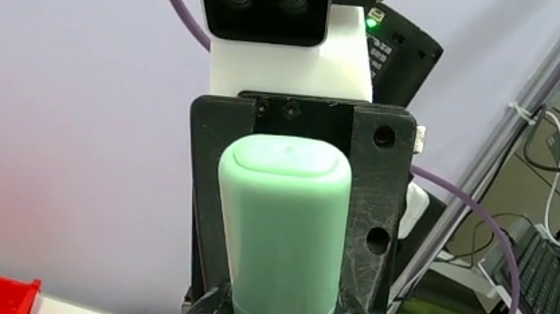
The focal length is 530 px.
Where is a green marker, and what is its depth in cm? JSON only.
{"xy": [284, 184], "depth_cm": 9.2}
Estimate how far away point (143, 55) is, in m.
0.661
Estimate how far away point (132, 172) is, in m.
0.745
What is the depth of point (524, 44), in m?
0.697
